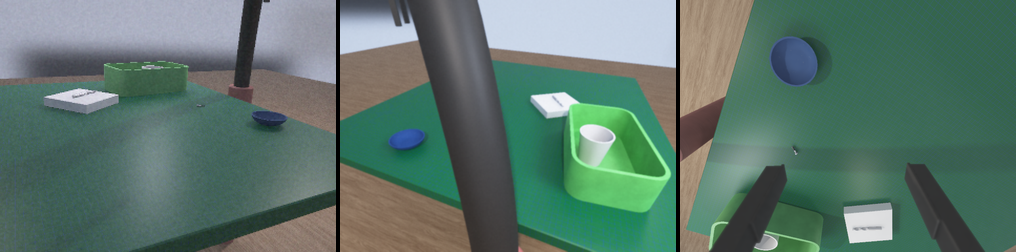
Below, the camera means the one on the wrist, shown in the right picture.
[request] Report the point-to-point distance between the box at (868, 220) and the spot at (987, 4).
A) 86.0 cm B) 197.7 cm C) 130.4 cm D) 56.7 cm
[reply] D) 56.7 cm
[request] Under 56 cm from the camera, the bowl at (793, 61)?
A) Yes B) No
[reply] A) Yes
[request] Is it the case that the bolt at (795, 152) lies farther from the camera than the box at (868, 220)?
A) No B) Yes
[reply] A) No
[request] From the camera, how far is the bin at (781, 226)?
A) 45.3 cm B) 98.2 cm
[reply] A) 45.3 cm
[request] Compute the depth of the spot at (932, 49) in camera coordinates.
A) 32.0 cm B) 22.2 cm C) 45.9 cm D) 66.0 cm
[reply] A) 32.0 cm
